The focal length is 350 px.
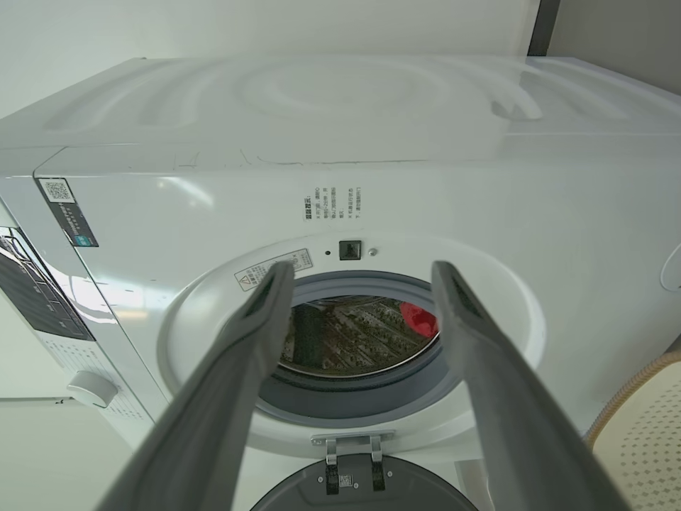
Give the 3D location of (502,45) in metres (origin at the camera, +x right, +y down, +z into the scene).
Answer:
(0.364, -0.473, 0.752)

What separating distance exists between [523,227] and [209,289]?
12.42 inches

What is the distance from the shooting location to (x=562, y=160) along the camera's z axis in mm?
278

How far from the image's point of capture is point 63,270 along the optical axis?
0.330 m

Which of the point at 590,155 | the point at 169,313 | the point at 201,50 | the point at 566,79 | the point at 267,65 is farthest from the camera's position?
the point at 201,50

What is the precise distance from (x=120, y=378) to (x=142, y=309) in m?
0.147

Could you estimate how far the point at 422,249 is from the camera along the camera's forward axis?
0.349m

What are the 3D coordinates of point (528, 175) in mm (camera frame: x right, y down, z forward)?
(157, -67, 282)

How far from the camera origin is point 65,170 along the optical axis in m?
0.272

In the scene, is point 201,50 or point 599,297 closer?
point 599,297

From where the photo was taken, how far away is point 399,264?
36.3cm

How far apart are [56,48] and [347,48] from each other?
60.7 cm

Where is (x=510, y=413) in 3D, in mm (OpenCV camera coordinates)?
(31, 29, 62)

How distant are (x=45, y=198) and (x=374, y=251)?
0.281 m

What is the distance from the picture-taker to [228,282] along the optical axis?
0.368 m

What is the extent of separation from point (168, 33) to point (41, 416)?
163.0 cm

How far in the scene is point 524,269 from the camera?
346 millimetres

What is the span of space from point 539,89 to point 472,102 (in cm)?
14.4

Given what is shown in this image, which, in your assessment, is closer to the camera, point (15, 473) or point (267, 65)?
point (267, 65)

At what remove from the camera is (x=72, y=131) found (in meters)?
0.332

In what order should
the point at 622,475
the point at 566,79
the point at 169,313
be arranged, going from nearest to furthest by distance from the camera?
the point at 169,313 < the point at 622,475 < the point at 566,79

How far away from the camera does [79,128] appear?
34.2 cm

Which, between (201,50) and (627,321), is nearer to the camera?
(627,321)
